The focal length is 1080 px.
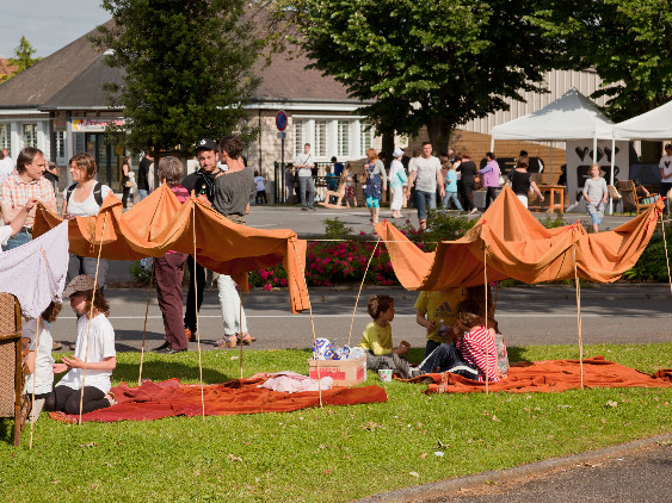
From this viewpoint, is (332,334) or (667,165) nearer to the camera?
(332,334)

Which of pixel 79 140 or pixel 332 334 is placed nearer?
pixel 332 334

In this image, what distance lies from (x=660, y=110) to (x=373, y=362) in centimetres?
2307

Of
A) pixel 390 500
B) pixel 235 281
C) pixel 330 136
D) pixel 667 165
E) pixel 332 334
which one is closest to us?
pixel 390 500

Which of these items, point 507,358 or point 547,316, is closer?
point 507,358

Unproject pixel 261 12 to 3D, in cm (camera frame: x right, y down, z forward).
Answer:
(-396, -1282, 5797)

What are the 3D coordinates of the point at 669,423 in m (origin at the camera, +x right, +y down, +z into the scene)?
(2.71, 1.40, 8.97)

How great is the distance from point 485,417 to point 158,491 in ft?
10.7

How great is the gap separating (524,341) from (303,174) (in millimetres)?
26041

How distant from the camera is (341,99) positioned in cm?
5365

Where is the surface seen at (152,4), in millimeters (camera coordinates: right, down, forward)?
(-4063, -5479, 23818)

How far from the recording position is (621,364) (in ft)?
37.9

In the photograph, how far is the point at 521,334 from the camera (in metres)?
14.1

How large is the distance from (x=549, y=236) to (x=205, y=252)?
3712mm

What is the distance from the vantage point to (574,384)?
406 inches

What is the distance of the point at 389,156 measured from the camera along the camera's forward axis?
43.8 m

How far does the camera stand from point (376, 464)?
24.9 feet

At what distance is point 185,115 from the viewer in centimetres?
2383

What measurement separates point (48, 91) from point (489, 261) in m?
56.4

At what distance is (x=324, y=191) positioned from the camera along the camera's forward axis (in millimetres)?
44114

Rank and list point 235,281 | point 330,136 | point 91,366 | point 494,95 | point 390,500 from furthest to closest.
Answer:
point 330,136 → point 494,95 → point 235,281 → point 91,366 → point 390,500

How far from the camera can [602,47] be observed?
36066 millimetres

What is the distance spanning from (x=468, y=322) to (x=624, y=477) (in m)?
2.99
